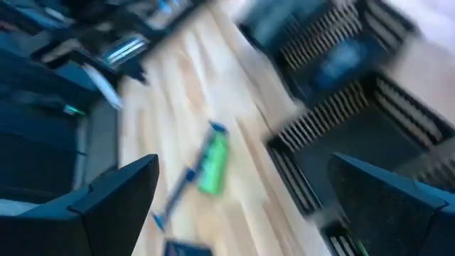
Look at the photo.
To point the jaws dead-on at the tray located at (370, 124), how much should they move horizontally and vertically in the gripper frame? Right by 16.7cm and down by 4.0cm
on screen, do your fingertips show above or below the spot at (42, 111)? Below
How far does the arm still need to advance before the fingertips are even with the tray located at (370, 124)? 17.0cm
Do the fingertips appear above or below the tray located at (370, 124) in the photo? Below
